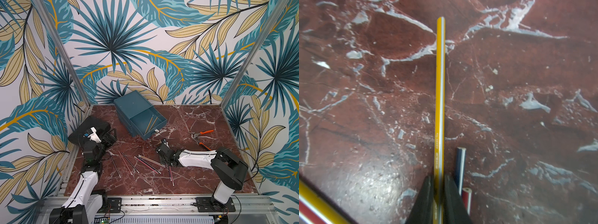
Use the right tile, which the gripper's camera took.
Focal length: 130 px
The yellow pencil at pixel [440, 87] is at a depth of 104 mm.
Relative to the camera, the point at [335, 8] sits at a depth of 102 mm.
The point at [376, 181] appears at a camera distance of 95 mm.
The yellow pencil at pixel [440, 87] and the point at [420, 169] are 64 mm apart.
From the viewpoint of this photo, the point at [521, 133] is 110 mm away.
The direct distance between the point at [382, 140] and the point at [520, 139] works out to 112 mm.
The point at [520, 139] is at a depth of 110 mm.
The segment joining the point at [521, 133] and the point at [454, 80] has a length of 69 mm.
